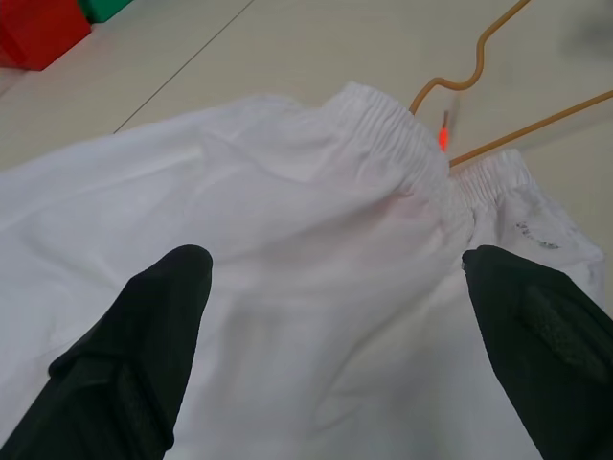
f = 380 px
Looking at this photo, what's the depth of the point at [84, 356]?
I'd say 6.0 centimeters.
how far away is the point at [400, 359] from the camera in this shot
It's about 17.5 centimeters away.
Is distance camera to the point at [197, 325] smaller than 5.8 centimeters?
no
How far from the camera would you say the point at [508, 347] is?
Around 7.8 centimeters.
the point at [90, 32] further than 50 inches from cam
no
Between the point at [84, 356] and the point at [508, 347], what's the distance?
Around 8.0 centimeters, point to point.
